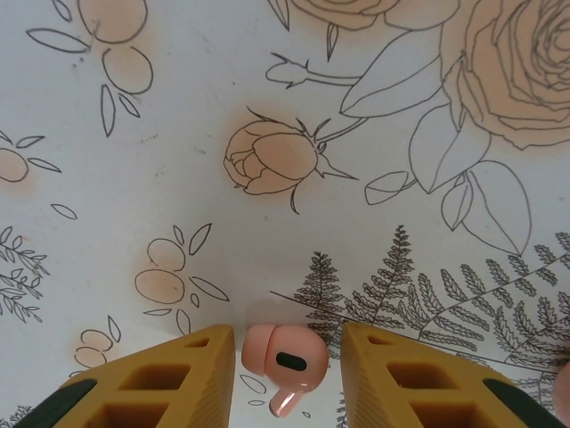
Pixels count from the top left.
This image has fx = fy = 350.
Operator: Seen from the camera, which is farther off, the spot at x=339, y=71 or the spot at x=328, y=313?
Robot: spot at x=328, y=313
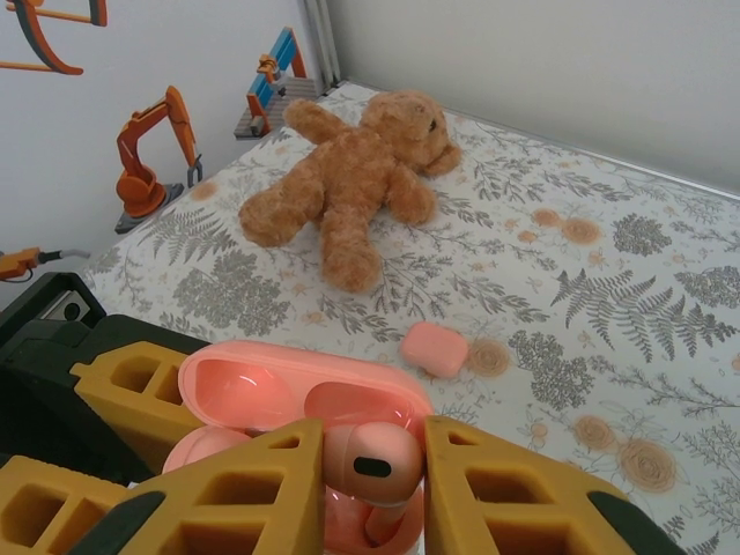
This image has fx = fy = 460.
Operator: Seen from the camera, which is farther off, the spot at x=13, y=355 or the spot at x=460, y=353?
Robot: spot at x=460, y=353
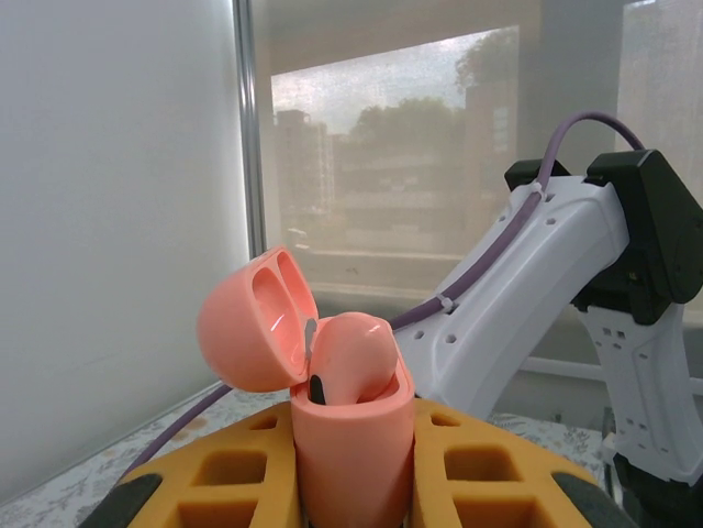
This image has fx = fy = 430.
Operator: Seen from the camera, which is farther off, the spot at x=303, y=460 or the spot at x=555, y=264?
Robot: spot at x=555, y=264
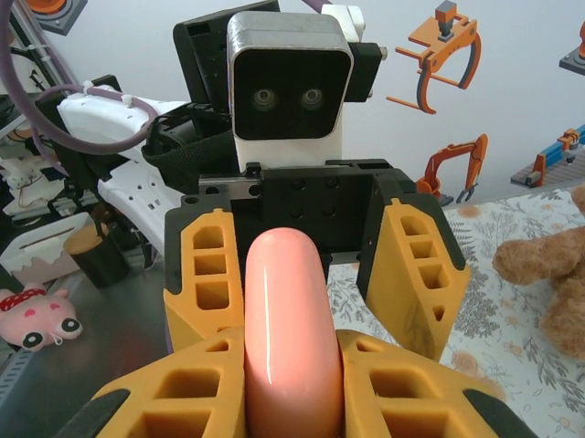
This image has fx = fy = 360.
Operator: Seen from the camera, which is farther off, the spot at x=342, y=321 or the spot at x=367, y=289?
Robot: spot at x=342, y=321
